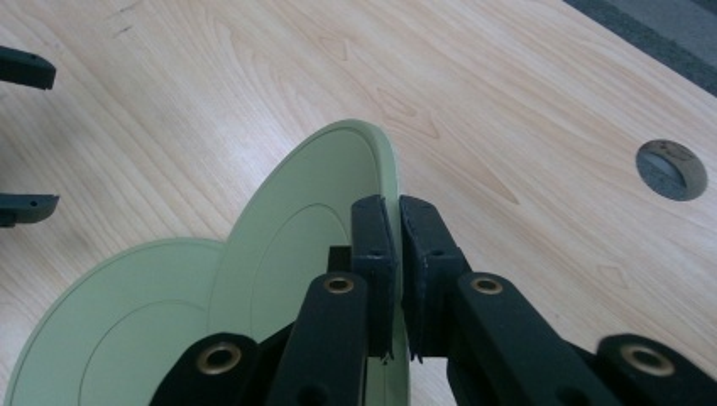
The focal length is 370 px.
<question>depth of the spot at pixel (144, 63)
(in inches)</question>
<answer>11 in</answer>
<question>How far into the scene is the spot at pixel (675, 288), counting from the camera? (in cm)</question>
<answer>23 cm</answer>
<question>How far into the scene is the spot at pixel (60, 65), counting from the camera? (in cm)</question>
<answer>29 cm</answer>
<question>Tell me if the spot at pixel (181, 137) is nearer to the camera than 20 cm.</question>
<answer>No</answer>
